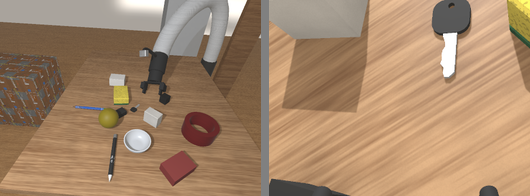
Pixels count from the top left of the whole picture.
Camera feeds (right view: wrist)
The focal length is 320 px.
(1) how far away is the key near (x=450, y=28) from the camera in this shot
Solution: 18.8 cm or so.
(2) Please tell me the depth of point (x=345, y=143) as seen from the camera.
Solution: It's about 19.3 cm away.
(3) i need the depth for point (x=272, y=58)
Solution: Around 23.8 cm.
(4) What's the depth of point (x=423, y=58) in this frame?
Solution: It's about 19.2 cm away.
